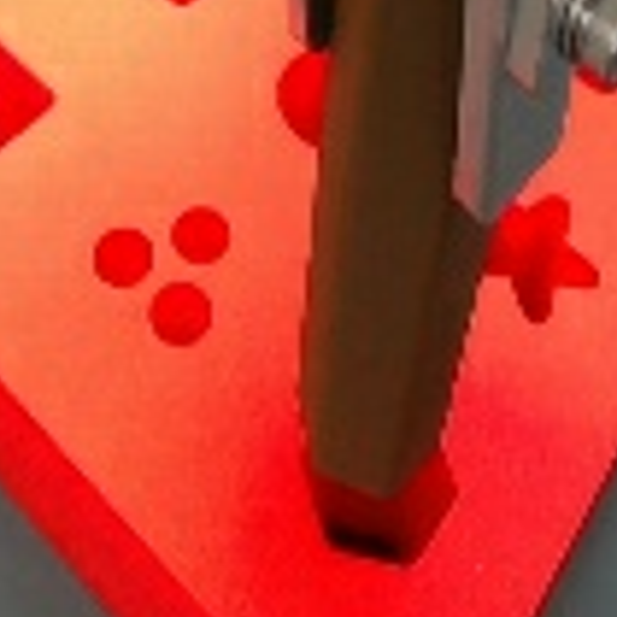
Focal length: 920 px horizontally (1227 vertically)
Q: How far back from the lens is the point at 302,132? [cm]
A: 29.3
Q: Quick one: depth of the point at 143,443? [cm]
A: 21.0
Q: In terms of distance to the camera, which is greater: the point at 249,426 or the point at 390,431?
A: point at 249,426
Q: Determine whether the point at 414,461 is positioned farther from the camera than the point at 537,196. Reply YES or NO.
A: NO
